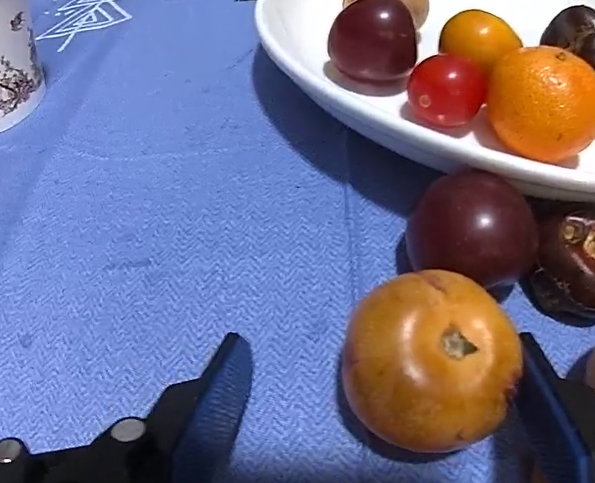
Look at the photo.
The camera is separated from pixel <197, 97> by 20.7 centimetres.
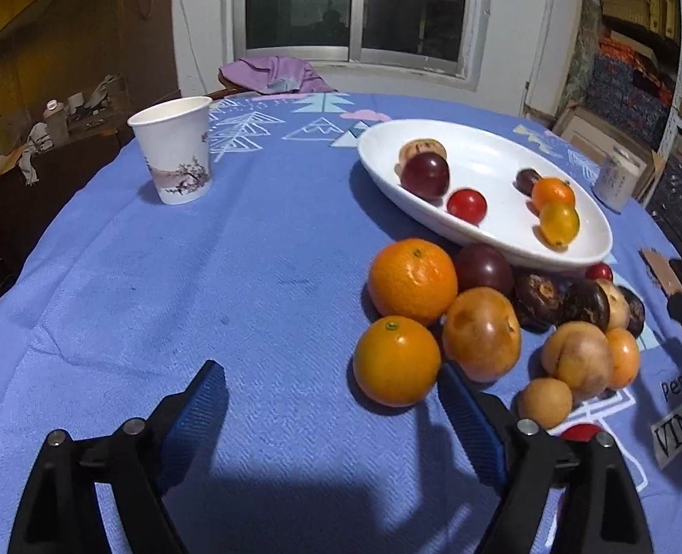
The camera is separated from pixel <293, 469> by 10.4 centimetres.
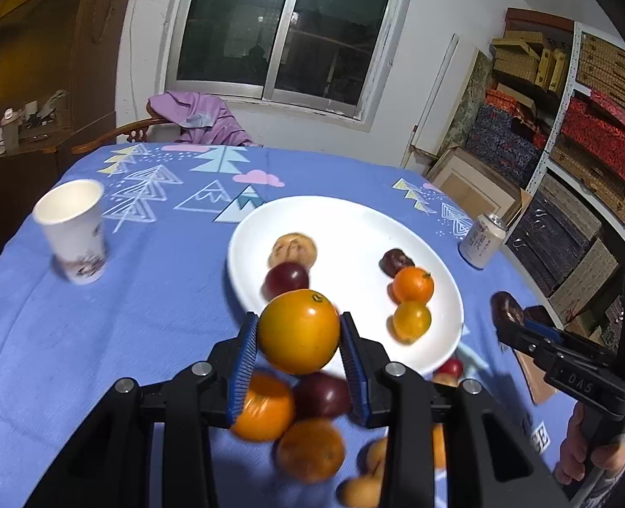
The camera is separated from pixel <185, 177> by 37.6 centimetres.
